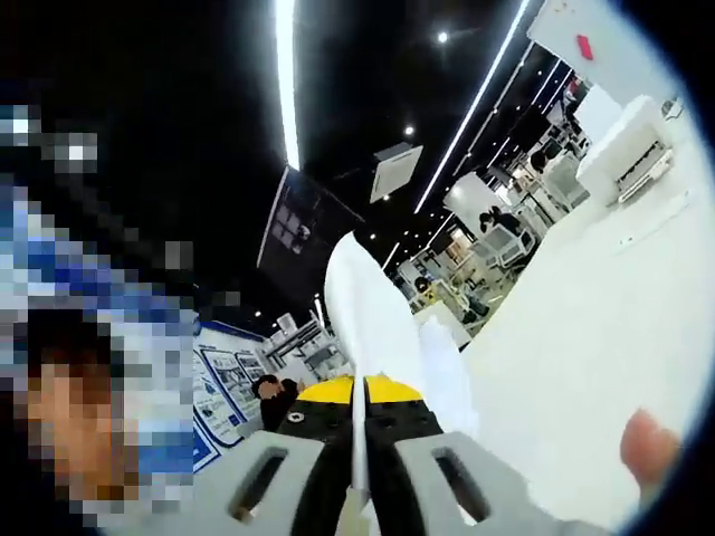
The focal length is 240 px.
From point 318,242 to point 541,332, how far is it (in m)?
0.768

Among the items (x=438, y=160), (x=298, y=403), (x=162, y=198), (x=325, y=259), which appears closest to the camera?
(x=298, y=403)

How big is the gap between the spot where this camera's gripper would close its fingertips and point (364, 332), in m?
0.023

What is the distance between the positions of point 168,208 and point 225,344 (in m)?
2.239

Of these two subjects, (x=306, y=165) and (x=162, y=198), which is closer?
(x=162, y=198)

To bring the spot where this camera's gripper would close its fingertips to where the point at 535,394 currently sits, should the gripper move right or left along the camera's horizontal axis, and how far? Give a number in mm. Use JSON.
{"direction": "right", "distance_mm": 236}

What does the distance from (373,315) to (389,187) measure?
385.0cm

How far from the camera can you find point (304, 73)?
5.034 ft

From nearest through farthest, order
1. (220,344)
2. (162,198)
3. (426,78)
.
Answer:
(162,198), (426,78), (220,344)

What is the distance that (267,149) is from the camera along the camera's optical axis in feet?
6.674

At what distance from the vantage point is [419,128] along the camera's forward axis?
321.2 centimetres

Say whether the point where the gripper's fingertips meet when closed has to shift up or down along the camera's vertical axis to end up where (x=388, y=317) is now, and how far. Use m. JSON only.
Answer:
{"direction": "up", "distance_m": 0.025}

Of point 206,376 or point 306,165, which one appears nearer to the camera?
point 206,376

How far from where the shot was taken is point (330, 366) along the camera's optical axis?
4705mm

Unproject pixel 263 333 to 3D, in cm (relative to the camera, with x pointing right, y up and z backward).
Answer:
(-214.7, -138.5, -483.9)

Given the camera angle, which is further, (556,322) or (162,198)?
(162,198)

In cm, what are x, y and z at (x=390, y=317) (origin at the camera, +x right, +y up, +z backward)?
(2.1, -3.1, -15.6)

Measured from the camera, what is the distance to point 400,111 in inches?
104.80

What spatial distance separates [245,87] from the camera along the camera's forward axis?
1.318 metres

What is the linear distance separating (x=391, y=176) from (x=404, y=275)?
2.280m

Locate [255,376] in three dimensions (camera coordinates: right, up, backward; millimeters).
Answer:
(-1690, -1719, -3295)

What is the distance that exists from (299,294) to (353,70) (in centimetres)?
229.9

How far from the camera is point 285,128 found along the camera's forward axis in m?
1.618

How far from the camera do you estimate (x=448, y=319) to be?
2.008 meters

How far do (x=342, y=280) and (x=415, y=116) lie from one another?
12.149 ft

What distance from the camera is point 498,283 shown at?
146.75 inches

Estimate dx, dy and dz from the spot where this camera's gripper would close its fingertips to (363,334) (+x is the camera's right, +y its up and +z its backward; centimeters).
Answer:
(-0.9, 1.8, -0.8)
